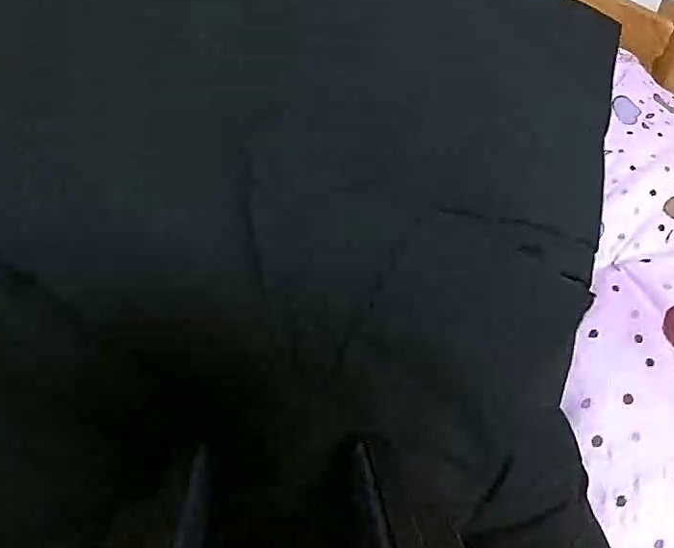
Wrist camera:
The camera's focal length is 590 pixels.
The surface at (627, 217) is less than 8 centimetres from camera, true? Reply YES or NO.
NO

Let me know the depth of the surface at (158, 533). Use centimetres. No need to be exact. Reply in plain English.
Roughly 7 centimetres.

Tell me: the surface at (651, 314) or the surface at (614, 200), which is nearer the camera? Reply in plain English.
Closer: the surface at (651, 314)

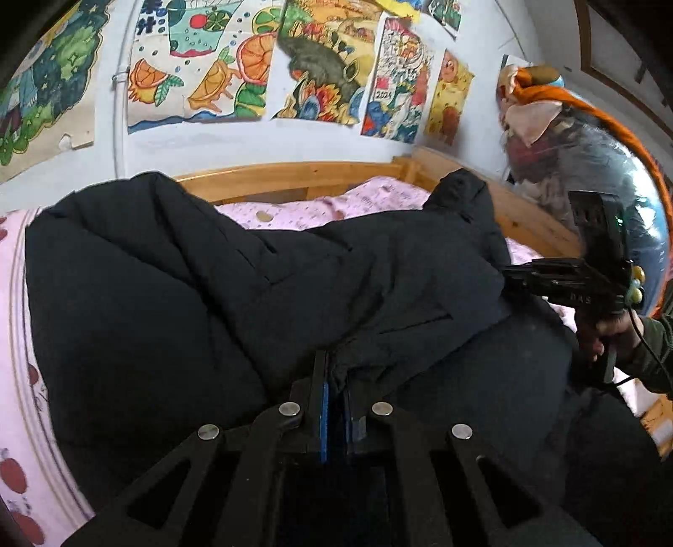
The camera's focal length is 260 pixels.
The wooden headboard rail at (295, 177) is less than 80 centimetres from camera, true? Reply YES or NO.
YES

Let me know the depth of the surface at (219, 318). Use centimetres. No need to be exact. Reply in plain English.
Roughly 12 centimetres.

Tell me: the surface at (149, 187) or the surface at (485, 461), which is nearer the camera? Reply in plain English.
Closer: the surface at (485, 461)

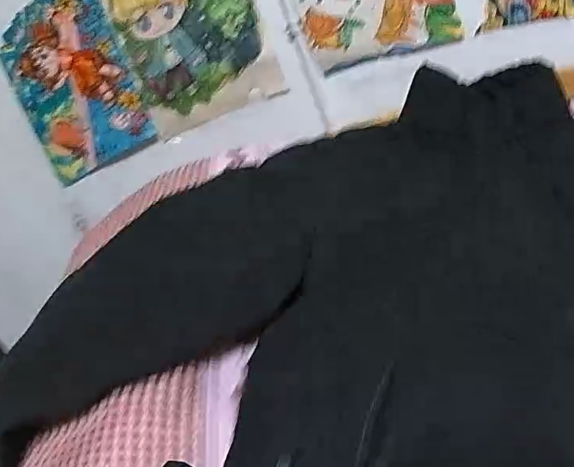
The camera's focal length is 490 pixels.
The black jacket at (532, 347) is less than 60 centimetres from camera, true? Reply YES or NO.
YES

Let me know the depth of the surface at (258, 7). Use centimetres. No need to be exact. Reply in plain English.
Roughly 79 centimetres.

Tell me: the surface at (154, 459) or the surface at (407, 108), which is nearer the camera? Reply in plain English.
Closer: the surface at (154, 459)

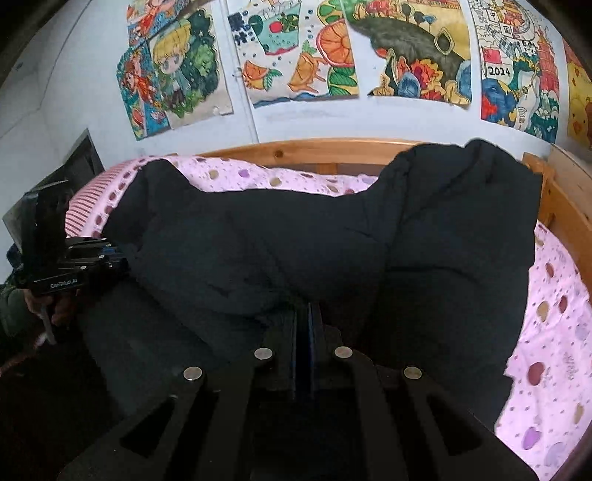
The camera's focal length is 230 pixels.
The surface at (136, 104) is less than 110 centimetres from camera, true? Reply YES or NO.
YES

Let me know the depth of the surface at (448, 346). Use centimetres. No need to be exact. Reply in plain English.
Roughly 9 centimetres.

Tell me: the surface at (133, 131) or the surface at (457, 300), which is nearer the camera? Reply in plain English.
Closer: the surface at (457, 300)

